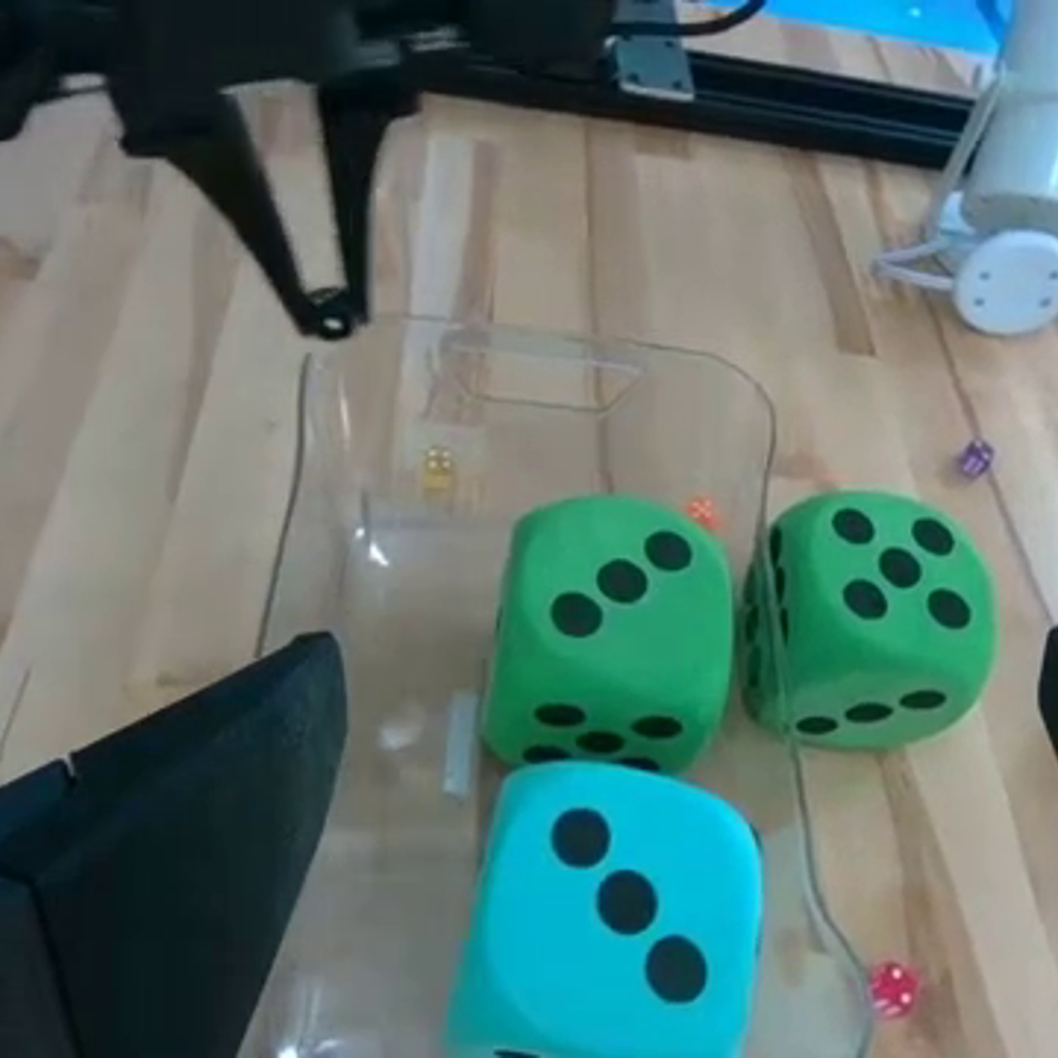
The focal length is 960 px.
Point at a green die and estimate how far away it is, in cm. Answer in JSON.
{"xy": [612, 665], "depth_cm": 30.4}
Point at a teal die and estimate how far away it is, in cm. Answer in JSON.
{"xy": [618, 915], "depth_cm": 26.0}
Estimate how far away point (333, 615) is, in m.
0.39
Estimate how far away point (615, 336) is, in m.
0.52
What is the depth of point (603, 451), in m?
0.47
